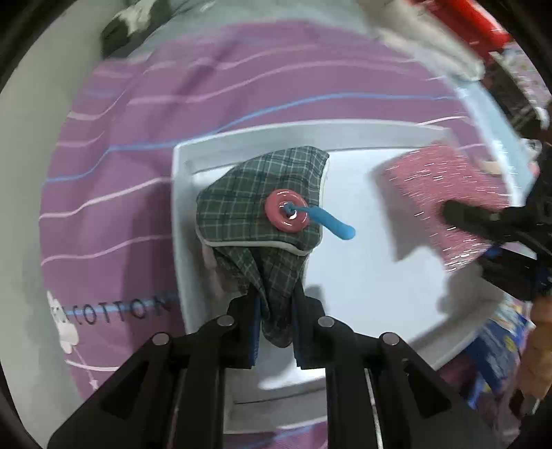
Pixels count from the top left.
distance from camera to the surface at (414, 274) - 6 in
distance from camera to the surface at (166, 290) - 5 in
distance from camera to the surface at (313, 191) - 4 in
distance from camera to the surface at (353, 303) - 5 in
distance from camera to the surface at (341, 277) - 6 in
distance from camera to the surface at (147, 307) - 4 in
